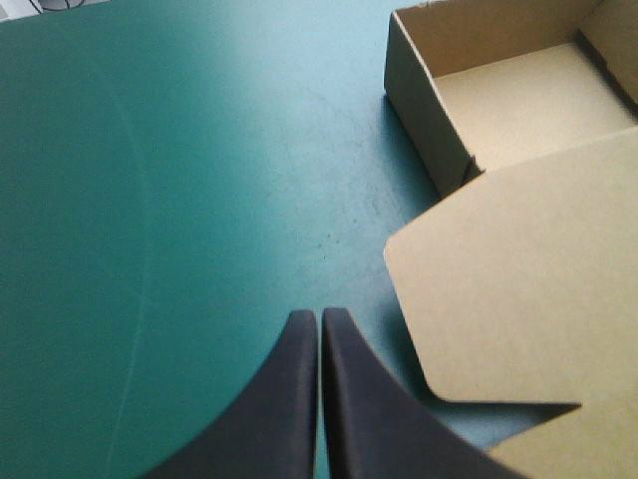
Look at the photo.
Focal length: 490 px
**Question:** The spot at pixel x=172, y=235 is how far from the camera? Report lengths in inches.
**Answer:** 18.9 inches

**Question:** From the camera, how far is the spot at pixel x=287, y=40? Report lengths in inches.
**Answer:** 24.1 inches

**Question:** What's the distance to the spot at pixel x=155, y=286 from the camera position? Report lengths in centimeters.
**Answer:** 45.4 centimeters

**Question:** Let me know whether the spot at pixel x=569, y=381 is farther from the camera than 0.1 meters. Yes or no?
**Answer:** Yes

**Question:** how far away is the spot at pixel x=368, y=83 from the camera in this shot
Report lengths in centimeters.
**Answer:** 56.6 centimeters

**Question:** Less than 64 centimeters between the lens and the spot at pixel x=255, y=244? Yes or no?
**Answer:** Yes

